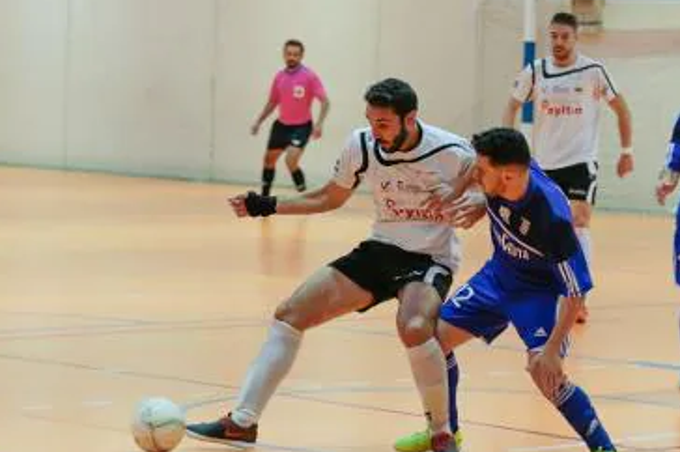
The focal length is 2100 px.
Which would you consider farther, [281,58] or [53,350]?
[281,58]

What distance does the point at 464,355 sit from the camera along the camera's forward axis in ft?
43.8

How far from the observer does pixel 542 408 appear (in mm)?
11224

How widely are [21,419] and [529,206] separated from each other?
291cm

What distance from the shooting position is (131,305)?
15.7 metres

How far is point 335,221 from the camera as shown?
82.4 feet

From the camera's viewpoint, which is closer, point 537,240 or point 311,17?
point 537,240

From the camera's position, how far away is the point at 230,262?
19.3 metres

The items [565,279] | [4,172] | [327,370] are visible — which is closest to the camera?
[565,279]

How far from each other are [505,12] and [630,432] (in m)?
18.2

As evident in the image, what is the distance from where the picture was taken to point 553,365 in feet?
29.4

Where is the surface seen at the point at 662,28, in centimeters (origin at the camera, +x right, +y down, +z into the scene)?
(412, -252, 2679)

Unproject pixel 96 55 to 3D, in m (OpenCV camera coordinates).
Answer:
(-3.86, -2.71, 33.22)

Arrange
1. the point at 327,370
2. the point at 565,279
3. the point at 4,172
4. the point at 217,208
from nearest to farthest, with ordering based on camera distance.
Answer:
the point at 565,279 < the point at 327,370 < the point at 217,208 < the point at 4,172

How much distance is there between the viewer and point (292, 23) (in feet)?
101

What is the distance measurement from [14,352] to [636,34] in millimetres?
15536

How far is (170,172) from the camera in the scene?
1275 inches

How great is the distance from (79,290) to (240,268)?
7.88 feet

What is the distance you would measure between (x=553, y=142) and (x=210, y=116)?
54.5 feet

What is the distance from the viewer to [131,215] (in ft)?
81.5

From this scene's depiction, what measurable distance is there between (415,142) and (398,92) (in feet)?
0.97

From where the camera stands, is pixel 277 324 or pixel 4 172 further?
pixel 4 172

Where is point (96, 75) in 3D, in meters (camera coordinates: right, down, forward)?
(-3.86, -2.38, 33.19)
